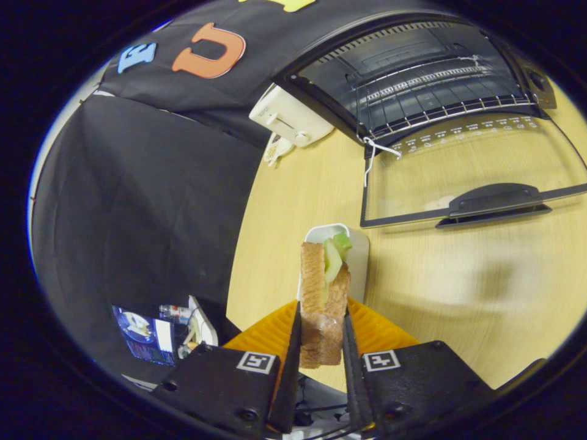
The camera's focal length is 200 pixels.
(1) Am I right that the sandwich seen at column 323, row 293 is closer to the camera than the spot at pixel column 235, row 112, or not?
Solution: Yes.
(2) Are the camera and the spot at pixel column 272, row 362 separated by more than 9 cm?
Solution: No.
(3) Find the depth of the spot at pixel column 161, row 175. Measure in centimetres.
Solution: About 68.8 cm.
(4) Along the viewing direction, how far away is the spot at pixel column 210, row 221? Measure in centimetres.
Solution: About 82.1 cm.
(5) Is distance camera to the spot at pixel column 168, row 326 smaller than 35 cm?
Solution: No.
